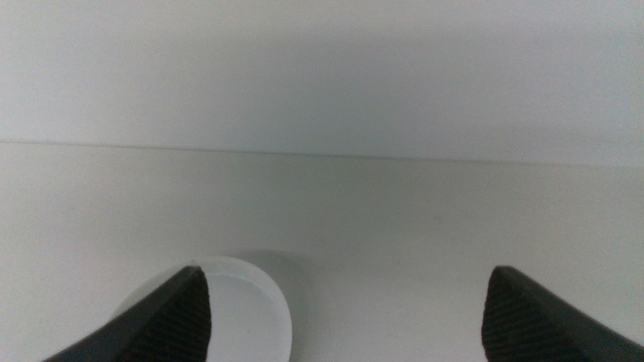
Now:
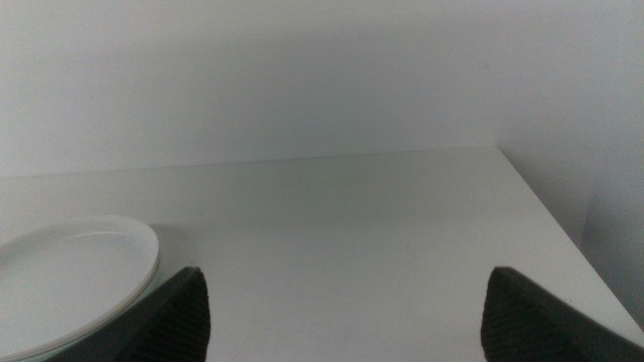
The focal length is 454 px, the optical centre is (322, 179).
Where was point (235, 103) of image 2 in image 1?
[360, 109]
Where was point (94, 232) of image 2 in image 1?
[224, 268]
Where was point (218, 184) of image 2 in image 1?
[339, 201]
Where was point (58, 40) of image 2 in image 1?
[167, 36]
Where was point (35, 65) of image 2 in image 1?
[145, 58]
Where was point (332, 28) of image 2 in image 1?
[493, 39]
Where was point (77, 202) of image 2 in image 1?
[201, 210]
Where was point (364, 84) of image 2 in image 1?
[521, 102]
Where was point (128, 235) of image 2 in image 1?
[257, 280]
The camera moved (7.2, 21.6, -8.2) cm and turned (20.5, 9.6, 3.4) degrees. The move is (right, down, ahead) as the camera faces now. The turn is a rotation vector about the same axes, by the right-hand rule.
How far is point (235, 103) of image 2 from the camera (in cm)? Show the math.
In image 1: (360, 109)
Lens distortion: small
Corrected for the turn = (360, 109) rotated by (-20.5, -9.6, -3.4) degrees = (284, 274)
Shift in y = 274 - 103 = 171 px
Pixels from centre = 274 - 179 = 95 px
Depth = (focal length * move down - pixels from centre * move ahead) / shift = (454 * 21.6 - 95 * (-8.2)) / 171 = (9806.4 - (-779)) / 171 = 10585.4 / 171 = 61.9 cm
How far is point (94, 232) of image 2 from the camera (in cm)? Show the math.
In image 1: (224, 268)
Lens distortion: small
Corrected for the turn = (224, 268) rotated by (-20.5, -9.6, -3.4) degrees = (129, 480)
Shift in y = 480 - 232 = 248 px
Pixels from centre = 480 - 179 = 301 px
Depth = (focal length * move down - pixels from centre * move ahead) / shift = (454 * 21.6 - 301 * (-8.2)) / 248 = (9806.4 - (-2468.2)) / 248 = 12274.6 / 248 = 49.5 cm
